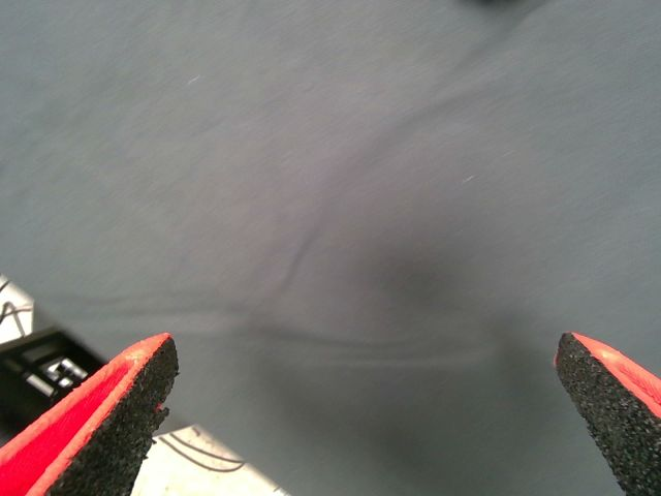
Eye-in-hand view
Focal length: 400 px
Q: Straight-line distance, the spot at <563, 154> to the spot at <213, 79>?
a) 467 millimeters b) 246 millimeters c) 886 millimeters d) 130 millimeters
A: d) 130 millimeters
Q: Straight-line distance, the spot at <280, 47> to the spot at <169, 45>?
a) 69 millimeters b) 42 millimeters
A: b) 42 millimeters
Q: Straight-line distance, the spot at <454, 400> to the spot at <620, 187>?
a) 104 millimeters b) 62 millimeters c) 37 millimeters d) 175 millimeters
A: a) 104 millimeters
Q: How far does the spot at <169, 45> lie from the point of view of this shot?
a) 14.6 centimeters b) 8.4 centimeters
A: a) 14.6 centimeters
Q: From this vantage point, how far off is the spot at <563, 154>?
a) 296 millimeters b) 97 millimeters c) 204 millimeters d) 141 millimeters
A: d) 141 millimeters
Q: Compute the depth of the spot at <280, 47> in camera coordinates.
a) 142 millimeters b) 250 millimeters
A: a) 142 millimeters
